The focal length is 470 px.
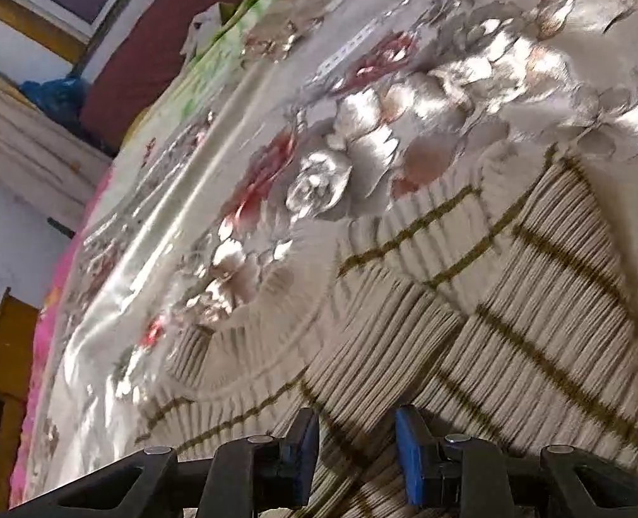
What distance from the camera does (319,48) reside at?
44.9 centimetres

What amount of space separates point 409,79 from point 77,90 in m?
2.271

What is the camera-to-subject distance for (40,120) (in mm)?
1931

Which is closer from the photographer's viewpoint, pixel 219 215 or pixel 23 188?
pixel 219 215

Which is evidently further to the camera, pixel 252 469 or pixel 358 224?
pixel 358 224

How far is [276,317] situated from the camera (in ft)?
0.804

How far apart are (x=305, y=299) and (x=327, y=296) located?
1.5cm

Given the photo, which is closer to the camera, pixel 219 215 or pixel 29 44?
pixel 219 215

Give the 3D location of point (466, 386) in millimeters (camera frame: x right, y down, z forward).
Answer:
(44, 38, 132)

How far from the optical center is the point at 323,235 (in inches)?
9.47

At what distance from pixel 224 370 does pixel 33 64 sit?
2398 mm

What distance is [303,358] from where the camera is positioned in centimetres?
21.6

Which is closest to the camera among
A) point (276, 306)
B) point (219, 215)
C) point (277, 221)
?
point (276, 306)

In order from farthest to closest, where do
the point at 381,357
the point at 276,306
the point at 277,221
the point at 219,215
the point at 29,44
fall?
the point at 29,44, the point at 219,215, the point at 277,221, the point at 276,306, the point at 381,357

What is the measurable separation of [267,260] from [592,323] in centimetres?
21.7

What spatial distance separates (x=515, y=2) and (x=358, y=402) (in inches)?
9.52

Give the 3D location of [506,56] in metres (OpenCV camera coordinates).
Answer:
(0.095, -0.109, 0.217)

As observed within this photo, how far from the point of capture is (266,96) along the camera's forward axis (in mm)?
493

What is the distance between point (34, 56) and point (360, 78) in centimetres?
231.4

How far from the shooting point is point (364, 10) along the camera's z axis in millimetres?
411

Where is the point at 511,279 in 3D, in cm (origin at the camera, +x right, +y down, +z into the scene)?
(5.7, 0.5, 13.2)

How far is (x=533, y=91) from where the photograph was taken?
0.194 meters

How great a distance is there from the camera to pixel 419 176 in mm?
228
